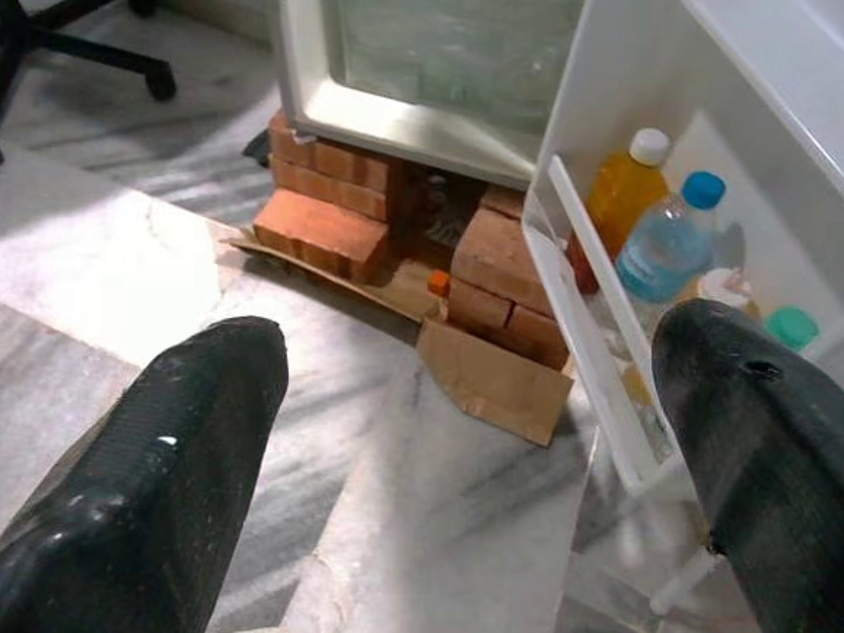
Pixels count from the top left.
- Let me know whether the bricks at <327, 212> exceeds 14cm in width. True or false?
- False
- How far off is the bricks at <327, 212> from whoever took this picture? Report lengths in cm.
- 93.8cm
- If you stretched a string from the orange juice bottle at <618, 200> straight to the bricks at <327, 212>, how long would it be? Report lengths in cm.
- 55.1cm
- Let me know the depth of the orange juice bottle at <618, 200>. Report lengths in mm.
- 502mm
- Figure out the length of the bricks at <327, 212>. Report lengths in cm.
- 20.5cm
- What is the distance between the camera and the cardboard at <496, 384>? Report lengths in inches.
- 32.9in
